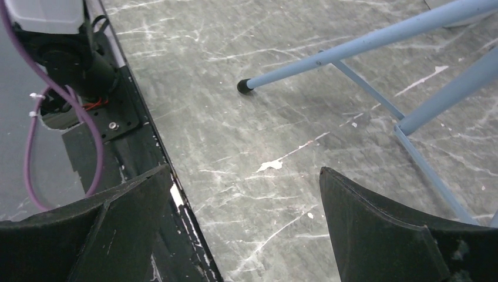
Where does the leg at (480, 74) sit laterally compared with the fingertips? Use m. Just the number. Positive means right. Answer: 0.181
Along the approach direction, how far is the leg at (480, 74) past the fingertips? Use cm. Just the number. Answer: 8.3
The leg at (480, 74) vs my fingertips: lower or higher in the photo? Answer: higher
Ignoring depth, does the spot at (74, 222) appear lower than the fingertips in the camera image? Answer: yes
